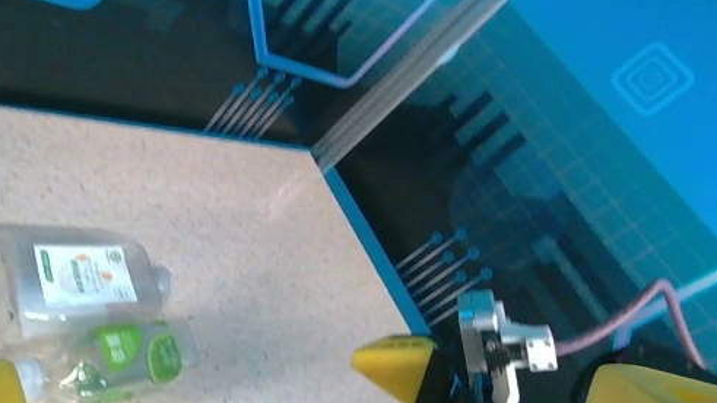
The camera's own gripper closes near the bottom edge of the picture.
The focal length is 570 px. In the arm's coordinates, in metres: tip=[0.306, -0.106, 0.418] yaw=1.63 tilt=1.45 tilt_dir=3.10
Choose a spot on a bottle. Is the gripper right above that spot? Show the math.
Bottle: pixel (105, 365)
Spot straight below the gripper: below the picture
Error right in the picture ≈ 0.065 m
Error up in the picture ≈ 0.228 m
Picture right, in the arm's axes = (cos(yaw), sin(yaw)) = (cos(1.63), sin(1.63)) = (-0.059, 0.998)
Picture up, in the arm's axes = (-sin(yaw), cos(yaw)) = (-0.998, -0.059)
Move = error right * picture right + error up * picture up = 0.065 * (-0.059, 0.998) + 0.228 * (-0.998, -0.059) = (-0.231, 0.051) m
Target = tip + move = (0.306, -0.106) + (-0.231, 0.051) = (0.075, -0.055) m
Length of the move = sqrt((-0.231)^2 + 0.051^2) = 0.237 m
Lined up (within 0.02 m)? 0.237 >= 0.02, so no
